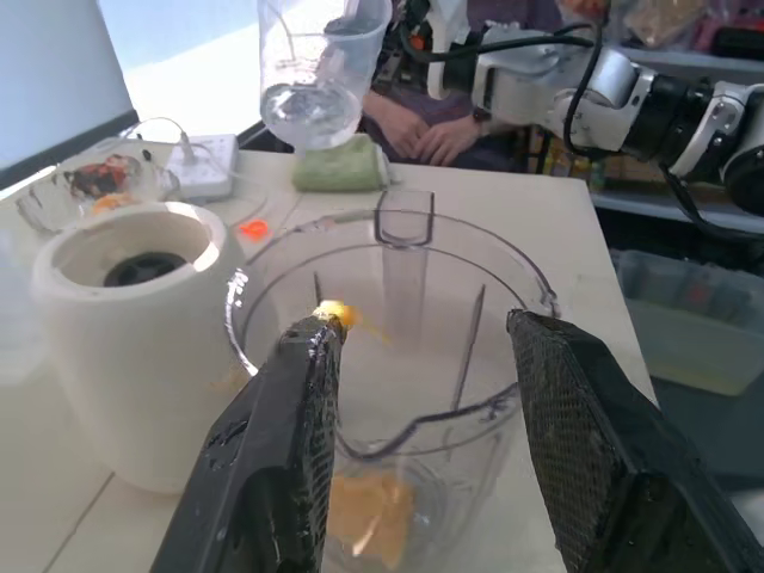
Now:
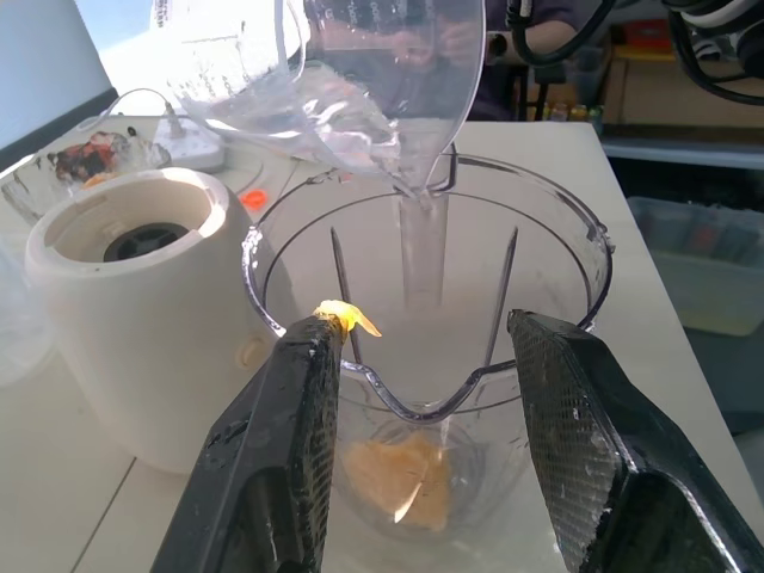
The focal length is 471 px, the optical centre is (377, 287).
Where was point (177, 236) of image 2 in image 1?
[174, 267]
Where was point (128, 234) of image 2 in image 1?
[129, 260]
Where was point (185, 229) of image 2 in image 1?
[182, 260]
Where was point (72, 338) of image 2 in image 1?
[65, 355]
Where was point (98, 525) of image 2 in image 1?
[69, 537]
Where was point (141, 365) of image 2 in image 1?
[127, 386]
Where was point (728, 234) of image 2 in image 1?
[721, 293]
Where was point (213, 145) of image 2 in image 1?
[221, 174]
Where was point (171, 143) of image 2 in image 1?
[182, 170]
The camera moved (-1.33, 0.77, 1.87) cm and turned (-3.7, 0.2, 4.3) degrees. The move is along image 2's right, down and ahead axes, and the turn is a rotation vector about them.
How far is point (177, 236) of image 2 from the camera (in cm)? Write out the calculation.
In image 1: (174, 267)
Lens distortion: small
Without the rotation = (174, 267) rotated by (3.7, -0.2, -4.3) degrees = (169, 252)
Parallax in y = 252 − 236 = 16 px
Pixels from centre = 252 − 287 = -35 px
Depth = (focal length × move down − pixels from centre × move ahead) ÷ parallax = (471 × 0.77 − (-35) × 1.87) ÷ 16 = (362.67 − (-65.45)) ÷ 16 = 428.12 ÷ 16 = 26.8 cm
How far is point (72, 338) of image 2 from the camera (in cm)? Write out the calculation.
In image 1: (65, 355)
Lens distortion: small
Without the rotation = (65, 355) rotated by (3.7, -0.2, -4.3) degrees = (70, 347)
Parallax in y = 347 − 338 = 9 px, too small to triangulate
Depth ≈ 24.1 cm
